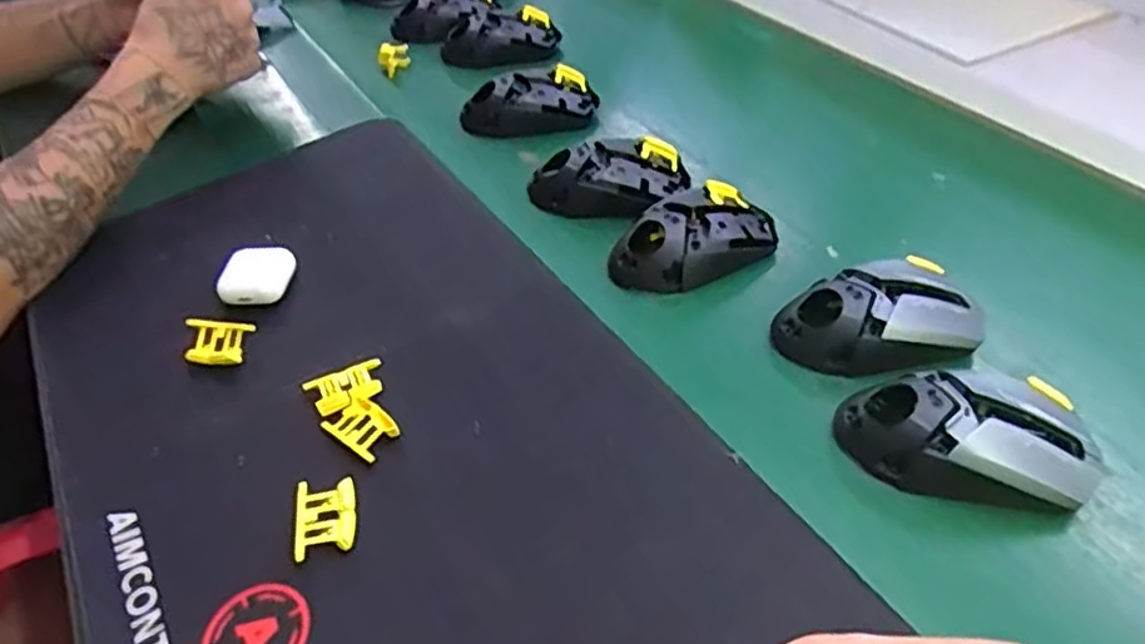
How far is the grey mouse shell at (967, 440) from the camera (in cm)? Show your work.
Edges: (831, 420), (1101, 454)
Physical span: about 13.5 cm
Span in pixels = sqrt((1101 - 831)^2 + (454 - 420)^2) = 272 px
Focal length: about 780 px
Distance = focal length * physical span / span in pixels = 780 * 13.5 / 272 = 38.7 cm
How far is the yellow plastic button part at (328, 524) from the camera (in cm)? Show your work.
Edges: (301, 481), (301, 563)
Physical span: about 4.1 cm
Span in pixels = 563 - 481 = 82 px
Distance = focal length * physical span / span in pixels = 780 * 4.1 / 82 = 39.0 cm
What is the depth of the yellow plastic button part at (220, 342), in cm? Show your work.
Edges: (185, 322), (256, 329)
Physical span: about 4.4 cm
Span in pixels = sqrt((256 - 185)^2 + (329 - 322)^2) = 71 px
Distance = focal length * physical span / span in pixels = 780 * 4.4 / 71 = 48.3 cm
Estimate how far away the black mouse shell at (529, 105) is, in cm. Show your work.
Edges: (459, 117), (600, 99)
Physical span: about 12.3 cm
Span in pixels = sqrt((600 - 459)^2 + (117 - 99)^2) = 142 px
Distance = focal length * physical span / span in pixels = 780 * 12.3 / 142 = 67.6 cm
